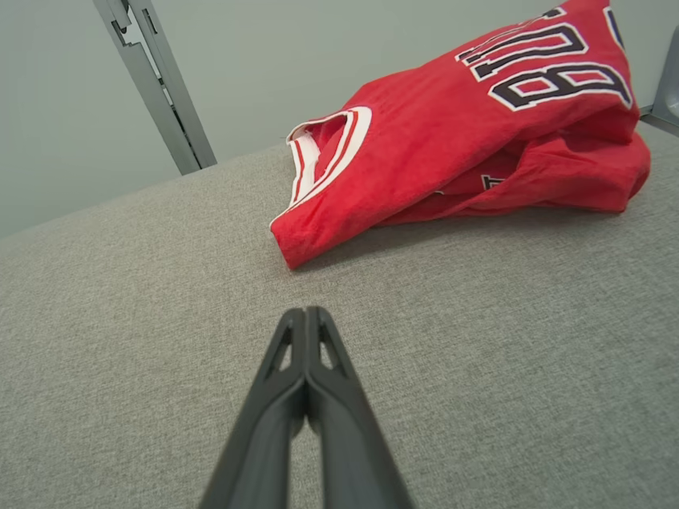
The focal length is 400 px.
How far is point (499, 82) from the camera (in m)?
0.210
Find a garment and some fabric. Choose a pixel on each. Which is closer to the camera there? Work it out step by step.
Garment: pixel (488, 133), depth ≈ 20.5 cm
Fabric: pixel (11, 399), depth ≈ 22.8 cm
Compare the depths: 20.5 < 22.8
Answer: garment
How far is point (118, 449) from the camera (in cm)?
18.7
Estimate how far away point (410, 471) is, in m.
0.153
